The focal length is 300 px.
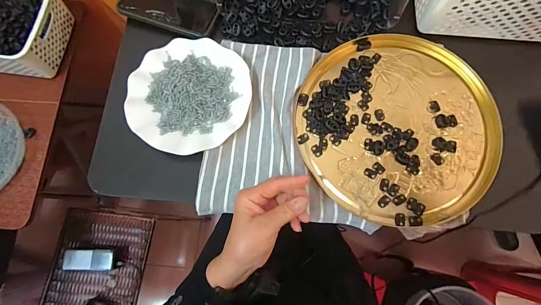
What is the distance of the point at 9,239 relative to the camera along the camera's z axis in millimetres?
786

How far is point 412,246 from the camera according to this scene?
3.743ft

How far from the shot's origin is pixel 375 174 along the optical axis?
1.427 ft

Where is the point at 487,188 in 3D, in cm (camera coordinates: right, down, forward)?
(30.7, 5.0, 42.3)

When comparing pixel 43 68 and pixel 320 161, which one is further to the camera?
pixel 43 68

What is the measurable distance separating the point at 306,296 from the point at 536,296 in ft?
2.622

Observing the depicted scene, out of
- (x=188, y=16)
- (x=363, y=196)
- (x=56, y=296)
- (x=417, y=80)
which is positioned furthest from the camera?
(x=56, y=296)

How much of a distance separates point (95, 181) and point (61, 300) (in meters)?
0.595

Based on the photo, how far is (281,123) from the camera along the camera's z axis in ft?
1.498

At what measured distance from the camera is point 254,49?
0.483 m

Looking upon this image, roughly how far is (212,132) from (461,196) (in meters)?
0.371

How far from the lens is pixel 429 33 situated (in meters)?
0.493

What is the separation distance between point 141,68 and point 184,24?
209 mm

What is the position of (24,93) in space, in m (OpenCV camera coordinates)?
(-0.608, -0.145, 0.738)

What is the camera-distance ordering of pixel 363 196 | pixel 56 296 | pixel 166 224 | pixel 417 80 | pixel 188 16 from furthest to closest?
pixel 166 224 > pixel 56 296 > pixel 188 16 > pixel 417 80 > pixel 363 196

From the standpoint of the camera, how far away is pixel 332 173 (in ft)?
1.436

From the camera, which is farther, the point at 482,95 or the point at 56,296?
the point at 56,296

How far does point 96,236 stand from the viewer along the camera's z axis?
849mm

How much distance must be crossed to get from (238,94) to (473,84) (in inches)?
14.39

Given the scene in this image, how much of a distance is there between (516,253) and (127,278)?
1.352 m

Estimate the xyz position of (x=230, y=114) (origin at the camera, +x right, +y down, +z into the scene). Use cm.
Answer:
(-6.0, -5.7, 44.8)

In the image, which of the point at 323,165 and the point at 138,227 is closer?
the point at 323,165

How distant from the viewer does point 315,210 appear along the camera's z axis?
42.7 cm
